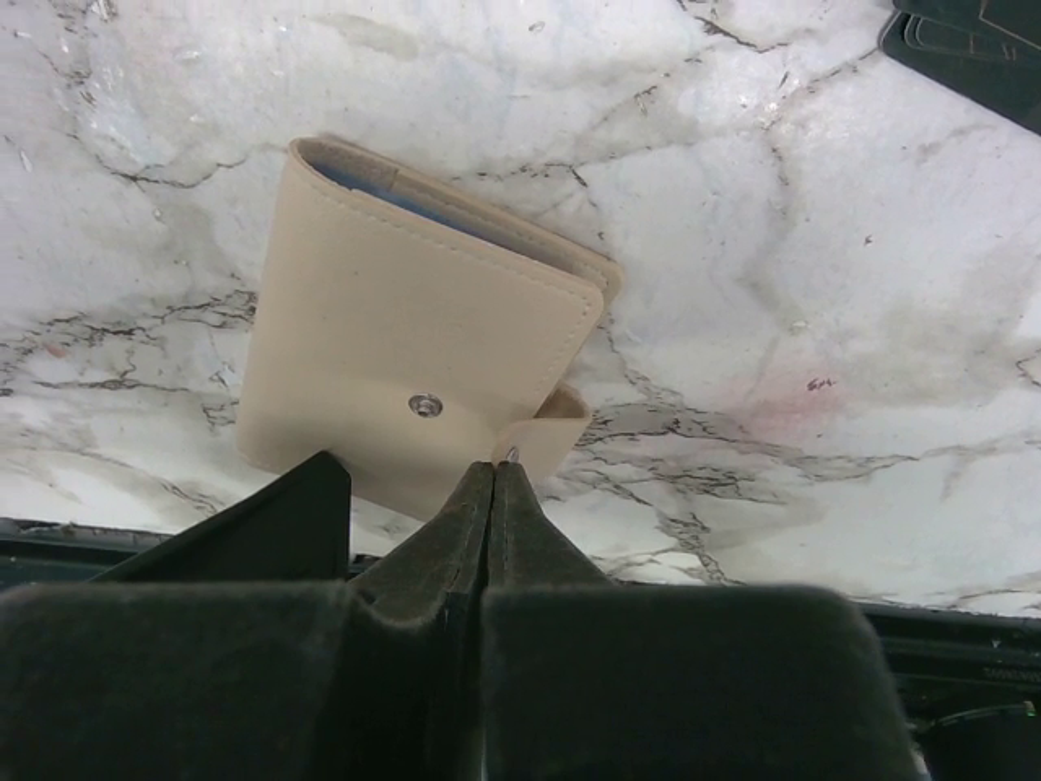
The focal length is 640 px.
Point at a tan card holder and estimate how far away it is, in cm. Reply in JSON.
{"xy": [425, 318], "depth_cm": 15.0}
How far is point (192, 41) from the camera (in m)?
0.126
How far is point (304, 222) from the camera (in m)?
0.138
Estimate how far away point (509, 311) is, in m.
0.145
